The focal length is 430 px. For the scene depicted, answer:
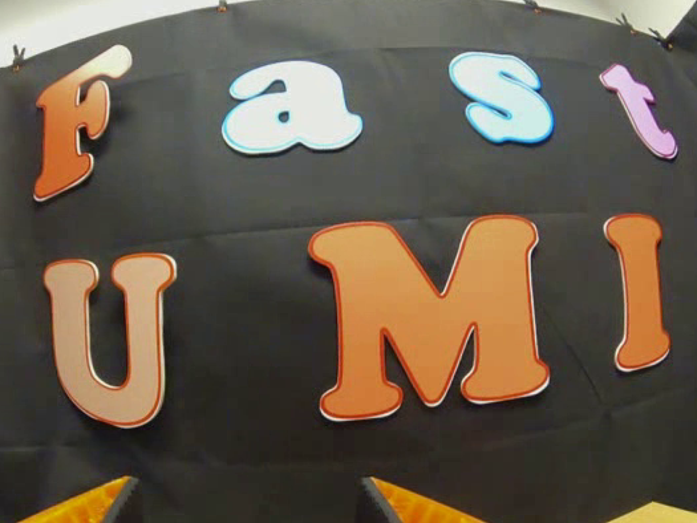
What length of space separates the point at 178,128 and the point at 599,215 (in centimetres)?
81.2

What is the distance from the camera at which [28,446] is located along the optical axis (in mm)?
559

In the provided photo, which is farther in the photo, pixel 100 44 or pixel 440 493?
pixel 100 44

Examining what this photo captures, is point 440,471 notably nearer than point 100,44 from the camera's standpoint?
Yes

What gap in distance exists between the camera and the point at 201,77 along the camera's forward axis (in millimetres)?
762

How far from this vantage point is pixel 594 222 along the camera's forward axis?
0.700 m

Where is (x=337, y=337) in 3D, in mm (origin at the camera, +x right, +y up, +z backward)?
(-14, -131, -638)

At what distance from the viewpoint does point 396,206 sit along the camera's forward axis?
68.7cm

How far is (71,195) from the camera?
69.3 cm

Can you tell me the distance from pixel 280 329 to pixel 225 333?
8.9 centimetres

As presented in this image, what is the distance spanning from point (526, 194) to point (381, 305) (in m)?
0.348

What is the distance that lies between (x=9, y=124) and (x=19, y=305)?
0.524 metres

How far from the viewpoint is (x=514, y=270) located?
66.4 cm

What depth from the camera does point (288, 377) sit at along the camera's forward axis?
0.626 meters

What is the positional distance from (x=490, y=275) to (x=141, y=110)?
0.739 metres

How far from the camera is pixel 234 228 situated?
2.206 ft

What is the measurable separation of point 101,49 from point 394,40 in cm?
68.8

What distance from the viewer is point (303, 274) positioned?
65.9cm

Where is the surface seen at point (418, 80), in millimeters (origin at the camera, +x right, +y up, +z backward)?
(154, 397, -756)

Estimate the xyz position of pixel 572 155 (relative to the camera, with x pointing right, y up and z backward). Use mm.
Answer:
(451, 238, -732)
